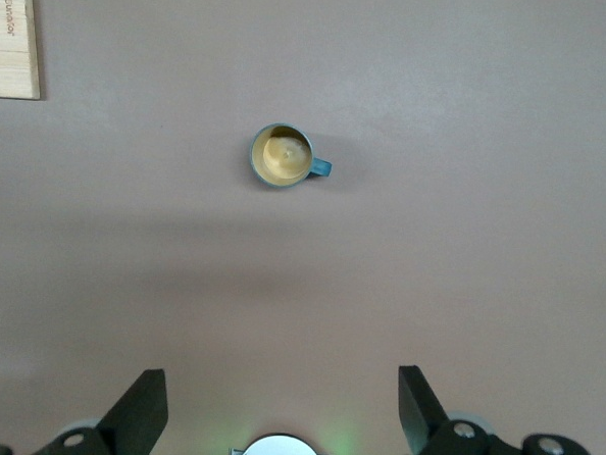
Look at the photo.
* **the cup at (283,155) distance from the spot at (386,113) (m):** 0.165
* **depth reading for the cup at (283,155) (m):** 0.599
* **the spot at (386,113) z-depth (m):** 0.580
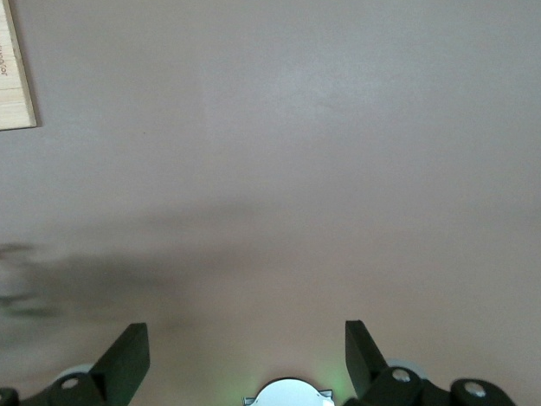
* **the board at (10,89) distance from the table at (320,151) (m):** 0.539
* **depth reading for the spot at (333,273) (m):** 0.643
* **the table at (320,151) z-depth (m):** 0.597
